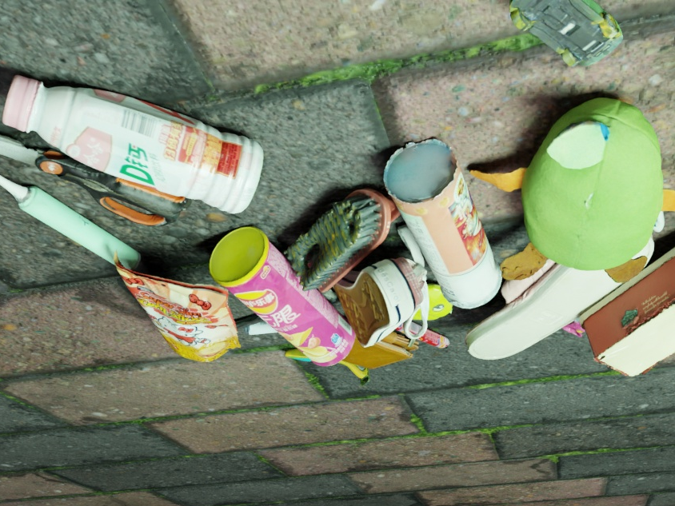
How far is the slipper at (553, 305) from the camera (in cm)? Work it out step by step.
Edge pixels: (481, 359), (600, 270)
Actual size across the view ≈ 17.6 cm
Size in pixels = √((600 − 481)² + (359 − 270)²) = 149 px
Focal length ≈ 730 px
Depth = focal length × actual size / size in pixels = 730 × 17.6 / 149 = 86.2 cm
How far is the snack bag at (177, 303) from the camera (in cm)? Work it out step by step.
Edge pixels: (116, 255), (240, 347)
Actual size across the view ≈ 17.6 cm
Size in pixels = √((240 − 116)² + (347 − 255)²) = 154 px
Depth = focal length × actual size / size in pixels = 730 × 17.6 / 154 = 83.4 cm
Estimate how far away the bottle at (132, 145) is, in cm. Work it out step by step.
Edge pixels: (7, 95), (259, 182)
Actual size across the view ≈ 21.9 cm
Size in pixels = √((259 − 7)² + (182 − 95)²) = 267 px
Depth = focal length × actual size / size in pixels = 730 × 21.9 / 267 = 59.9 cm
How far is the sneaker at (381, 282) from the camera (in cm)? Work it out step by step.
Edge pixels: (347, 321), (422, 258)
Actual size across the view ≈ 10.6 cm
Size in pixels = √((422 − 347)² + (321 − 258)²) = 98 px
Depth = focal length × actual size / size in pixels = 730 × 10.6 / 98 = 79.0 cm
